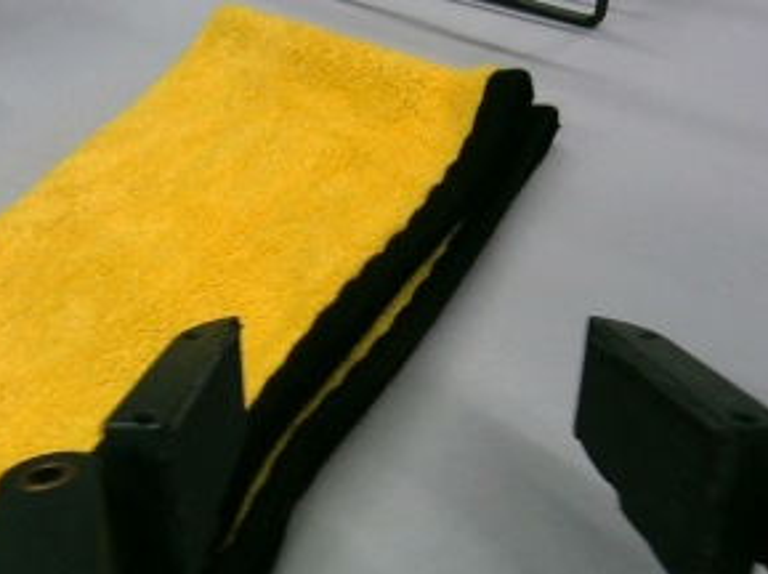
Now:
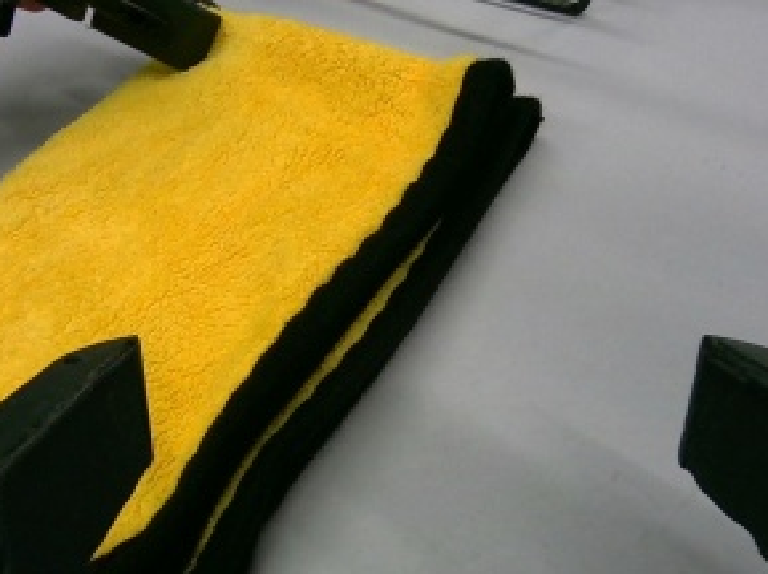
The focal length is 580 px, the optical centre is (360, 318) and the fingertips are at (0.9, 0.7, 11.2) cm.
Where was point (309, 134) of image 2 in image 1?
[336, 138]
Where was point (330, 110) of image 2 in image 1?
[356, 115]
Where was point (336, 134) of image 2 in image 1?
[361, 138]
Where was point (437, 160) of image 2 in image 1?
[459, 164]
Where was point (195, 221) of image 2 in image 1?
[228, 219]
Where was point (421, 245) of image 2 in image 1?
[443, 244]
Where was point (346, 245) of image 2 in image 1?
[374, 242]
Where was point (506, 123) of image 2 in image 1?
[525, 130]
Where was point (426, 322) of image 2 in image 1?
[449, 316]
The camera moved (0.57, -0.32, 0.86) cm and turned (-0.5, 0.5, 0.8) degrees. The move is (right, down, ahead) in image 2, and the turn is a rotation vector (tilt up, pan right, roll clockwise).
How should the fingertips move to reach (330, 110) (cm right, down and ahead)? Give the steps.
In image 1: (356, 115)
Lens distortion: small
Corrected for the turn = (356, 115) rotated by (0.5, -0.5, -0.8) degrees = (348, 109)
Disparity in x = 348 − 330 = 18 px
Pixels from centre = 348 − 360 = -12 px
Depth = (focal length × move right − pixels from centre × move ahead) ÷ disparity = (580 × 0.57 − (-12) × 0.86) ÷ 18 = (330.6 − (-10.32)) ÷ 18 = 340.92 ÷ 18 = 18.9 cm
Right of the camera = (x − centre x) × depth ÷ focal length = (330 − 360) × 18.9 ÷ 580 = -1.0 cm
Down from the camera = (y − centre y) × depth ÷ focal length = (110 − 318) × 18.9 ÷ 580 = -6.8 cm
Offset = (right, down, depth) − fingertips = (-1.0, -6.8, 18.9) − (0.9, 0.7, 11.2) = (-1.9, -7.5, 7.7) cm
Between the fingers? no
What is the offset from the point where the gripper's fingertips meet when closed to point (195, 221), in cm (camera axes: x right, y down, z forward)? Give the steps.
In image 1: (228, 219)
Lens distortion: small
Corrected for the turn = (228, 219) rotated by (0.5, -0.5, -0.8) degrees = (221, 215)
Disparity in x = 221 − 195 = 26 px
Pixels from centre = 221 − 360 = -139 px
Depth = (focal length × move right − pixels from centre × move ahead) ÷ disparity = (580 × 0.57 − (-139) × 0.86) ÷ 26 = (330.6 − (-119.54)) ÷ 26 = 450.14 ÷ 26 = 17.3 cm
Right of the camera = (x − centre x) × depth ÷ focal length = (195 − 360) × 17.3 ÷ 580 = -4.9 cm
Down from the camera = (y − centre y) × depth ÷ focal length = (221 − 318) × 17.3 ÷ 580 = -2.9 cm
Offset = (right, down, depth) − fingertips = (-4.9, -2.9, 17.3) − (0.9, 0.7, 11.2) = (-5.8, -3.6, 6.1) cm
Between the fingers? no
